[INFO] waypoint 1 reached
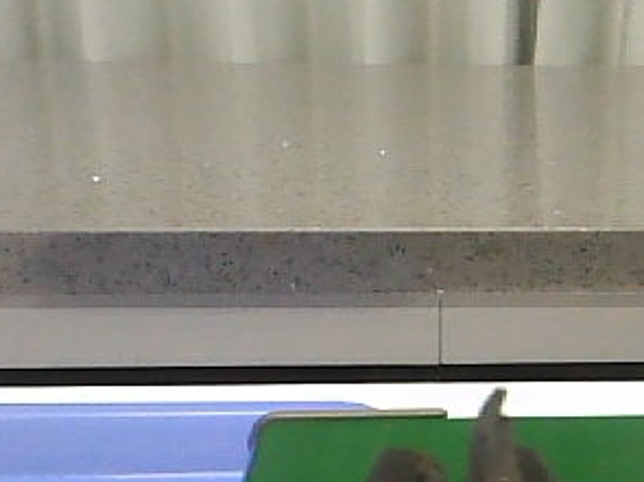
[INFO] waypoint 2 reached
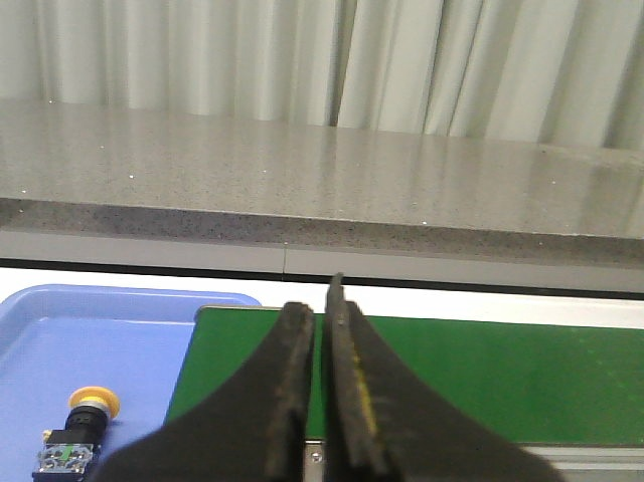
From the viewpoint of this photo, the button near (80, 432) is 37.0 cm away.
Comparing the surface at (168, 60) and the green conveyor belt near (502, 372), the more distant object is the surface at (168, 60).
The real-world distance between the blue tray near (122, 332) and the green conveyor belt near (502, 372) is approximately 37.5 cm.
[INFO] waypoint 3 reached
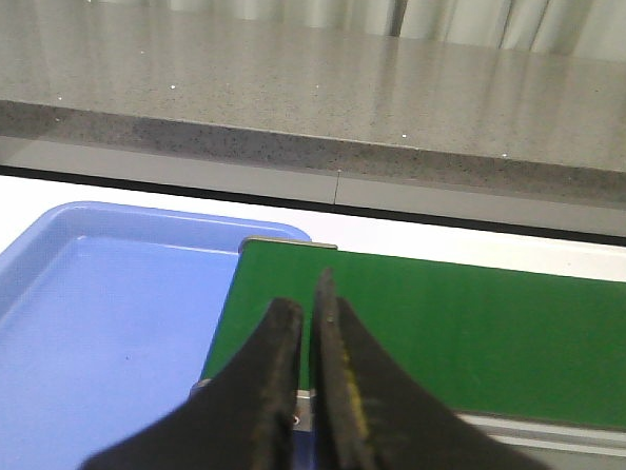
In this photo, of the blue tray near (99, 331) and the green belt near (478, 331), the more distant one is the blue tray.
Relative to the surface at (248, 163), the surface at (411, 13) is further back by 45.4 cm.
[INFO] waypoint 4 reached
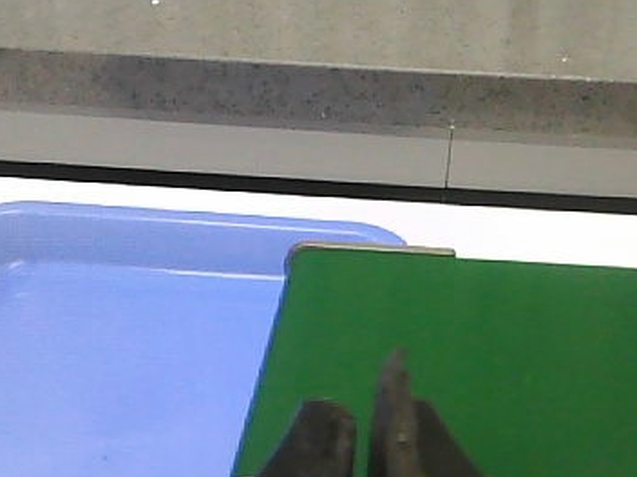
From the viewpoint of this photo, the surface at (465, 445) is 31.0 cm away.
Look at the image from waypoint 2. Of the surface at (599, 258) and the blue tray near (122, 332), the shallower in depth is the blue tray near (122, 332).
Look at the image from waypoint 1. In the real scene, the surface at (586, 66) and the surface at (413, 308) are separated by 61.4 cm, point to point.
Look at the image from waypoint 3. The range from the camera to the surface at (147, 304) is 44.8 cm.
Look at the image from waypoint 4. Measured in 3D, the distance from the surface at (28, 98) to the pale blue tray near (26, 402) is 24.7 cm.
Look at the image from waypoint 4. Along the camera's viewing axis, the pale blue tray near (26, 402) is 42.9 cm out.
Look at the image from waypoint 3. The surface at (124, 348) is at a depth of 40.5 cm.
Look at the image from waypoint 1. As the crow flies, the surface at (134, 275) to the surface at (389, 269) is 14.3 cm.
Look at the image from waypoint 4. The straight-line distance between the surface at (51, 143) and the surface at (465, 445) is 41.1 cm.
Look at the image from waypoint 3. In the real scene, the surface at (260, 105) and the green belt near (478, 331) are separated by 39.3 cm, point to point.
